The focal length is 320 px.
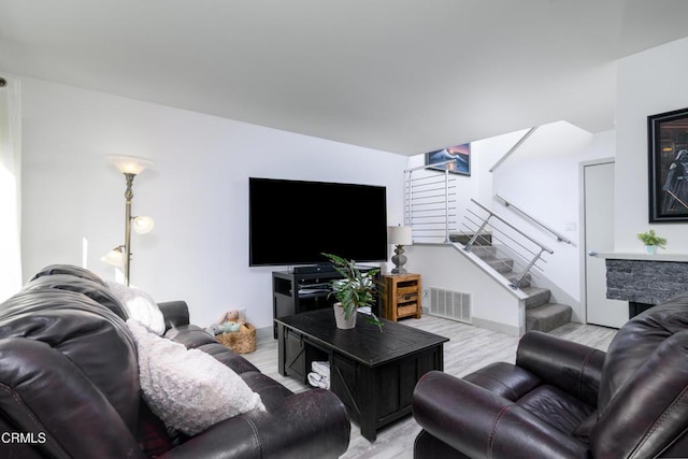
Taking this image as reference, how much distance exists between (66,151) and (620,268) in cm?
449

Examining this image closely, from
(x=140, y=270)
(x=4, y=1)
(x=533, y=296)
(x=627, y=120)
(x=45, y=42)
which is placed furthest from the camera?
(x=533, y=296)

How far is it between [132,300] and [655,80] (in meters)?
3.73

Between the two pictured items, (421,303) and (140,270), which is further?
(421,303)

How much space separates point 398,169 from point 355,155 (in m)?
0.86

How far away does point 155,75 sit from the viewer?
8.00 feet

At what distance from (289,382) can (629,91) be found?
3389 millimetres

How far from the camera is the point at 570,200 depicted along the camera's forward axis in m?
4.23

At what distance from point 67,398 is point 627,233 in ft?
10.6

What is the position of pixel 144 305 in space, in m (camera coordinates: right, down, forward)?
(-1.14, 0.43, 1.80)

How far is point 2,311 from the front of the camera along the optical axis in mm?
769

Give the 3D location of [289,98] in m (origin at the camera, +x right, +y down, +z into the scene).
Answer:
(-0.49, -1.19, 2.86)

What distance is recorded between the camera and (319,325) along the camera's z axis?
238cm

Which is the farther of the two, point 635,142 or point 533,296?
point 533,296

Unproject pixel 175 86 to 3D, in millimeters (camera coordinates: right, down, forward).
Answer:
(-1387, -1178, 2605)

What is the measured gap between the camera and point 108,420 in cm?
69

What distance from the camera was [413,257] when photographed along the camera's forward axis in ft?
15.9

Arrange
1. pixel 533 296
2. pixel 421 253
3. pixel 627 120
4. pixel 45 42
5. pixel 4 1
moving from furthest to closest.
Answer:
pixel 421 253
pixel 533 296
pixel 627 120
pixel 45 42
pixel 4 1

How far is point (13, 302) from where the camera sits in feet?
2.74

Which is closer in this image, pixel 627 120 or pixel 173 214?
pixel 627 120

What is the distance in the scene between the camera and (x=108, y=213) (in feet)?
9.05

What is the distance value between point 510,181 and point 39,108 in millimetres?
5561

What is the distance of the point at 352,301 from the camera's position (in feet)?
7.08
